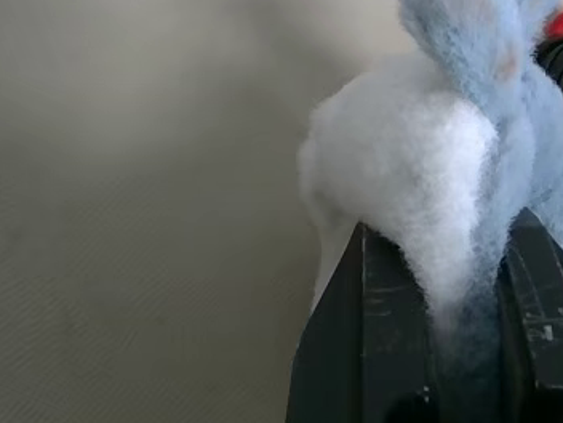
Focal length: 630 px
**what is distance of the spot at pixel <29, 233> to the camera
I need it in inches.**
4.5 in

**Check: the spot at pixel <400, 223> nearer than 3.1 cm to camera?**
No

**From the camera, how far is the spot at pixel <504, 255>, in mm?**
70 mm

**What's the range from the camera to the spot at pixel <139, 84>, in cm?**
13.4 cm

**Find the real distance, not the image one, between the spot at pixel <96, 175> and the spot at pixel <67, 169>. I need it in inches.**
0.2 in

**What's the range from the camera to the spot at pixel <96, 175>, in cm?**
12.3 cm

